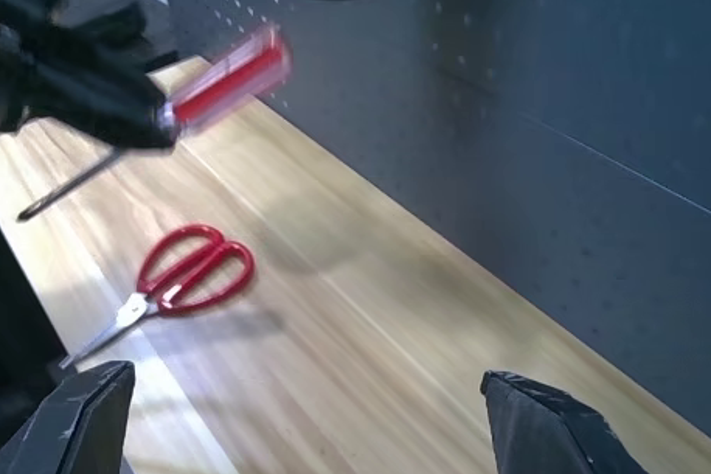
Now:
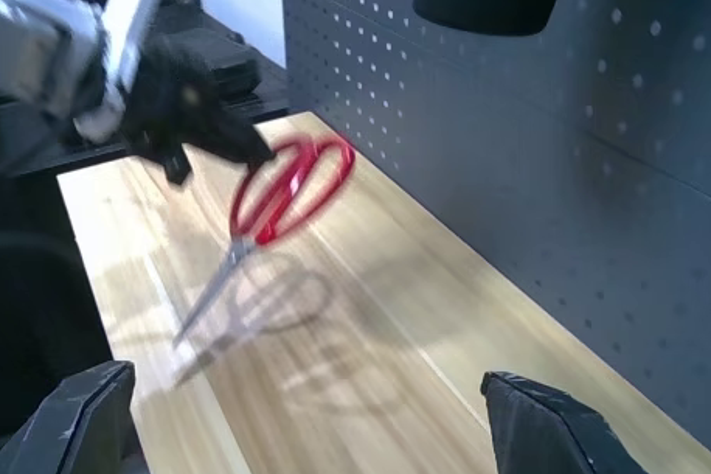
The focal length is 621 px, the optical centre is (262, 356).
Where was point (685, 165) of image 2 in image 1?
[512, 91]
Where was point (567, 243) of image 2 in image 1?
[435, 164]
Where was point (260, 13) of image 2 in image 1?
out of view
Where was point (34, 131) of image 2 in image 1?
out of view
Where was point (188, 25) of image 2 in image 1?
out of view
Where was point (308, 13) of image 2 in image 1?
out of view
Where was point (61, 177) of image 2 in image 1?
out of view
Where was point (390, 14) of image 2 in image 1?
out of view
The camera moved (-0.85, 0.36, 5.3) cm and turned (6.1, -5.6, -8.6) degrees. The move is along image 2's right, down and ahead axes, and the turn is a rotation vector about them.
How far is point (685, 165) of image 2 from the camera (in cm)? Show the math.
Match in image 1: (512, 91)
Lens distortion: small
Corrected for the turn = (512, 91) rotated by (-6.1, 5.6, 8.6) degrees = (608, 200)
Shift in x = 608 - 685 = -77 px
Pixels from centre = 608 - 262 = 346 px
Depth = (focal length × move right - pixels from centre × move ahead) / shift = (621 × (-0.85) - 346 × 5.3) / (-77) = (-527.85 - 1833.8) / (-77) = -2361.65 / (-77) = 30.7 cm
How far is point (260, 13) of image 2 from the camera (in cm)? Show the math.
Match in image 1: out of view, so can't triangulate
Depth ≈ 108.9 cm
